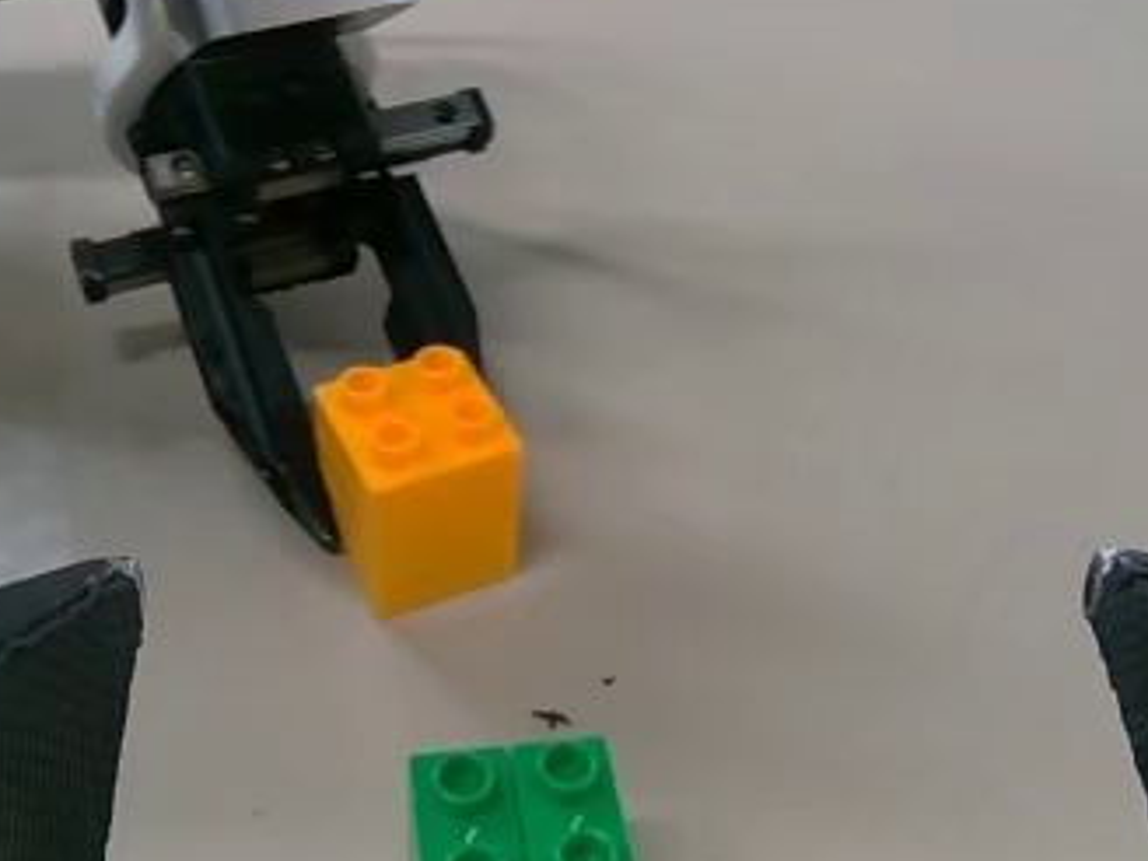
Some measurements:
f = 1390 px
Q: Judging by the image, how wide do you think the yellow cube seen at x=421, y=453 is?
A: Around 3.6 cm, I'd say.
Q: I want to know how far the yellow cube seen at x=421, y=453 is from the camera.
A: Its depth is about 24.1 cm.
